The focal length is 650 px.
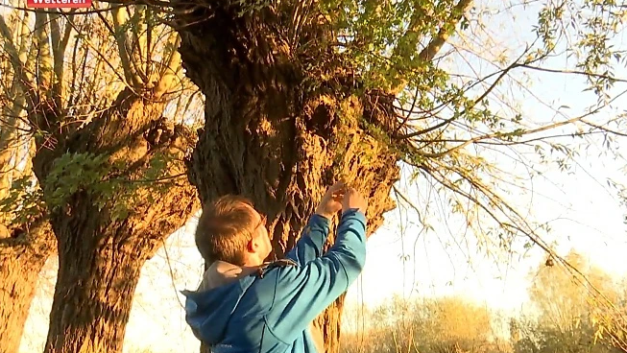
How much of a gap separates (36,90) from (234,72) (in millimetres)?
4139

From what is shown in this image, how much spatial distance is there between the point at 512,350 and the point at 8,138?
24.9ft

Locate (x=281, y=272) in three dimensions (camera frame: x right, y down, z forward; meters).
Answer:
(-0.10, 0.31, 2.07)

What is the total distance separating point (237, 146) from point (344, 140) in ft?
2.17

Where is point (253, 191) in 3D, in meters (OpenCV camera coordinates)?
(-0.36, 0.09, 3.93)

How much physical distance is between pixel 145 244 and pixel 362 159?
13.5 feet

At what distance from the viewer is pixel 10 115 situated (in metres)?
7.59

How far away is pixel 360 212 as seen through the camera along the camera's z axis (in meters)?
2.40

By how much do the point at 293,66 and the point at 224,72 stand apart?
0.45m

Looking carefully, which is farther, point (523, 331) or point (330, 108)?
point (523, 331)

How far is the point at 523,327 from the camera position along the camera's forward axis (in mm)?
8971

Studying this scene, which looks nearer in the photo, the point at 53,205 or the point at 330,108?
the point at 330,108

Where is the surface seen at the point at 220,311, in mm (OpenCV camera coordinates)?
(-299, 433, 2105)

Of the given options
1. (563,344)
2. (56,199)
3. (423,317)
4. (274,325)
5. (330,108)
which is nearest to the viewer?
(274,325)

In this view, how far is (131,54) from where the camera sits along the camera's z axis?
6.74m

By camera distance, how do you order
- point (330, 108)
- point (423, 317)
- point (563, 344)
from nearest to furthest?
point (330, 108), point (423, 317), point (563, 344)

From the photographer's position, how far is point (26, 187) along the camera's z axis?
244 inches

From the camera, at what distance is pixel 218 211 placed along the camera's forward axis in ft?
7.32

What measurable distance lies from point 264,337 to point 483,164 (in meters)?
3.17

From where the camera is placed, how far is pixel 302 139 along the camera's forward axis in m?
3.94

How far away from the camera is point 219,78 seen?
4190mm

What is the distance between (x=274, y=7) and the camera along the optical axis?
13.5ft

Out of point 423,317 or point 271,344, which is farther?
point 423,317
